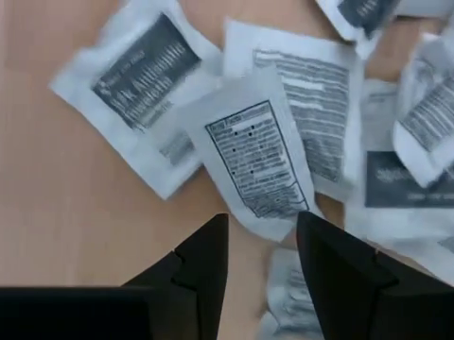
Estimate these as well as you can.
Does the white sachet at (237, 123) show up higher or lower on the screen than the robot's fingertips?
higher

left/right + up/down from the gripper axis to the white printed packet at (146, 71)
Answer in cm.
3.8 centimeters to the left, 5.1 centimeters up

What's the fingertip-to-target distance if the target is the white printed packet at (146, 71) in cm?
approx. 6.4 centimeters

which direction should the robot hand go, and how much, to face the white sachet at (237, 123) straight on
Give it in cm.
0.8 centimeters to the left, 3.5 centimeters up

